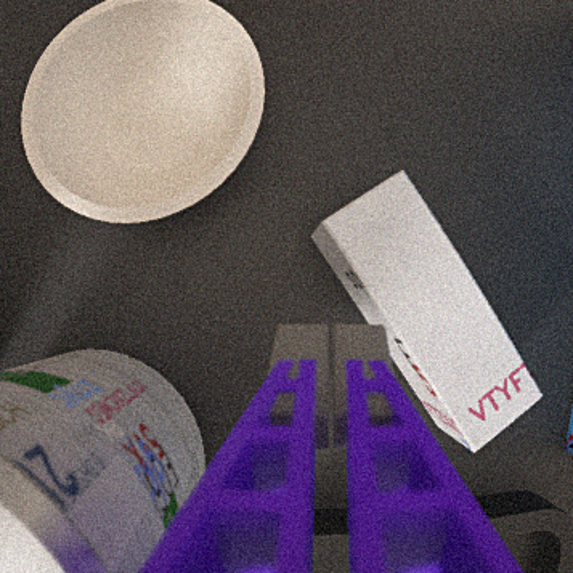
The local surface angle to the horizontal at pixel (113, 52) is 54 degrees.
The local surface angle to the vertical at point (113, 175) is 40 degrees.
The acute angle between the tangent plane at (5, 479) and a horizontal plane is 45 degrees.
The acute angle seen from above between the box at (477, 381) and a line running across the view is 56 degrees.
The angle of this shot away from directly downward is 3 degrees.
